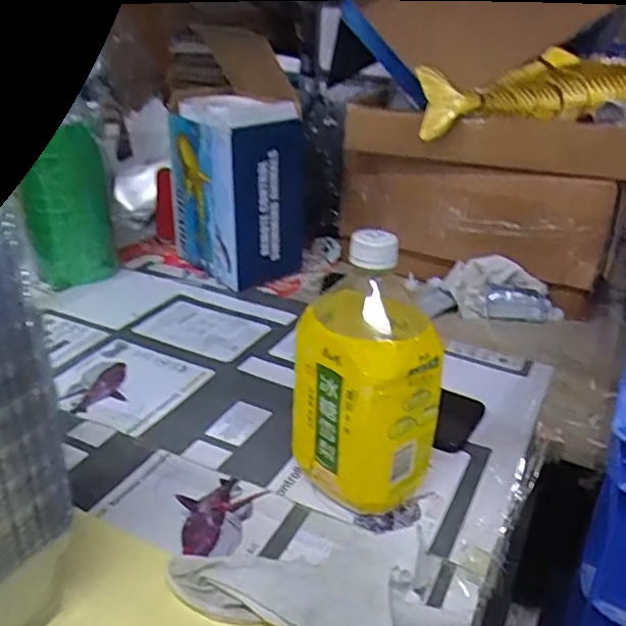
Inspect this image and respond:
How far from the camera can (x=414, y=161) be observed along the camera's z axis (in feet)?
2.532

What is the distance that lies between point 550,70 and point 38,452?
0.678 m

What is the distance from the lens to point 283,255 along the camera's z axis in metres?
0.830

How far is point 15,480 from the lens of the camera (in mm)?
325

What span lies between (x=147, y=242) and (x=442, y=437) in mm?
606

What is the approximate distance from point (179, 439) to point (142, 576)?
149mm

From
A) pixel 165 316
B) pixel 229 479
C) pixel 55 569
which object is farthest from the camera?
pixel 165 316

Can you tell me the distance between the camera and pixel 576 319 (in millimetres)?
773

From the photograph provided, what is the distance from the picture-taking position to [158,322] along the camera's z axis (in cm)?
71.9

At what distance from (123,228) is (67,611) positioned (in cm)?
71.8

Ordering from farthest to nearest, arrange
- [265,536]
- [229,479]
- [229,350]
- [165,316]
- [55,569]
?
[165,316] → [229,350] → [229,479] → [265,536] → [55,569]

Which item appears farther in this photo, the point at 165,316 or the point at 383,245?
the point at 165,316

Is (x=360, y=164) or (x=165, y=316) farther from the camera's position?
(x=360, y=164)

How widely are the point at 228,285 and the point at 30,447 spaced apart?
1.617 feet

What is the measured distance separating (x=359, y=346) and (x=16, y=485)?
211mm

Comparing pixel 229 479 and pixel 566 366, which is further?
pixel 566 366

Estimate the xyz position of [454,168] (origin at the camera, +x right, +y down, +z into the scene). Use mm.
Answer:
(169, -173, 750)

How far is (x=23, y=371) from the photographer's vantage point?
32.1 cm

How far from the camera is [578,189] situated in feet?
2.269

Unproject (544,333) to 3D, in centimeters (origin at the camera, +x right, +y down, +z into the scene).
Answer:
(27.1, 2.4, 73.1)

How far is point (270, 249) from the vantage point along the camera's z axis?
81.3 cm

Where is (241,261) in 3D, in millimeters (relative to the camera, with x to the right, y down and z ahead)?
(-90, -65, 788)

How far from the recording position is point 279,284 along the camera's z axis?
827mm
